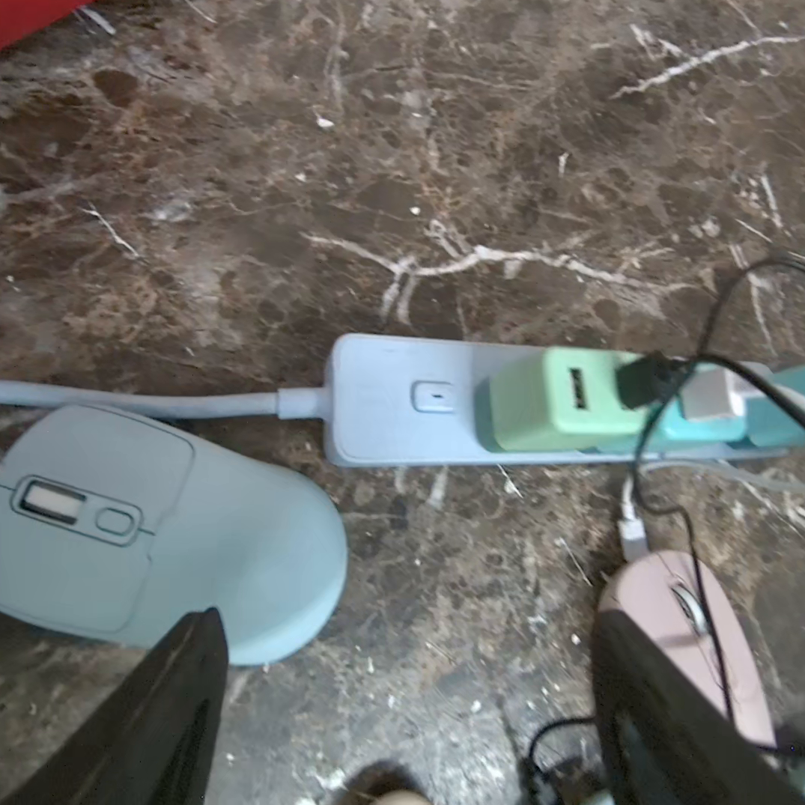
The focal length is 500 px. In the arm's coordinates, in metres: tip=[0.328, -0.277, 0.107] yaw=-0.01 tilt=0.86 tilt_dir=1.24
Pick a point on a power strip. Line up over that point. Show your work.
Power strip: at (401, 385)
Where the gripper would land: (324, 601)
Error right in the image ≈ 0.024 m
Error up in the image ≈ 0.068 m
Image right, in the arm's axes = (cos(yaw), sin(yaw)) = (cos(-0.01), sin(-0.01)) = (1.000, -0.010)
Image up, in the arm's axes = (-sin(yaw), cos(yaw)) = (0.010, 1.000)
Move = error right × image right + error up × image up = 0.024 × (1.000, -0.010) + 0.068 × (0.010, 1.000) = (0.025, 0.068) m
Goal = tip + move = (0.328, -0.277) + (0.025, 0.068) = (0.353, -0.209) m
Length of the move = √(0.025² + 0.068²) = 0.072 m
Lined up already (within 0.02 m)? 0.072 ≥ 0.02, so no
